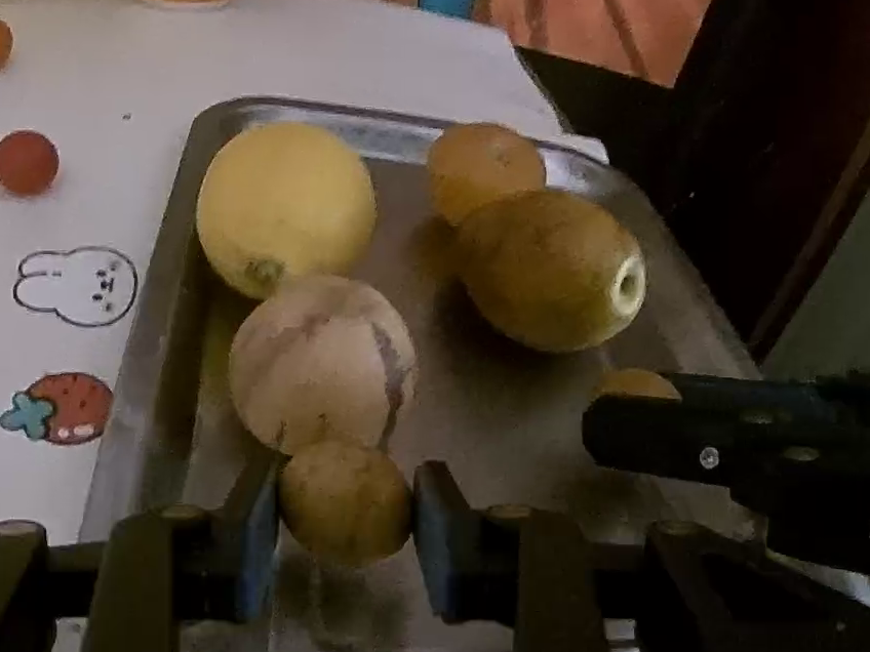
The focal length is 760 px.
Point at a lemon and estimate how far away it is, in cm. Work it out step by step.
Pixel: (285, 208)
Edges: (197, 230), (370, 176)
Span in the image = √((370 - 197)² + (230 - 176)²) = 181 px
Actual span ≈ 5.4 cm
Distance = focal length × actual span / span in the image = 760 × 5.4 / 181 = 22.7 cm
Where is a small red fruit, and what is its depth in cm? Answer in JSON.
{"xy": [24, 161], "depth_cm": 25.1}
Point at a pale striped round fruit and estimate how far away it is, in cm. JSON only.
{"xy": [322, 360], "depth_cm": 17.5}
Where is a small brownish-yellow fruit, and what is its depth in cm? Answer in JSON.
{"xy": [344, 501], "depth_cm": 13.4}
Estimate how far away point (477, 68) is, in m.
0.48
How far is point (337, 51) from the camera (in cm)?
43.7
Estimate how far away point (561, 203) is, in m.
0.23
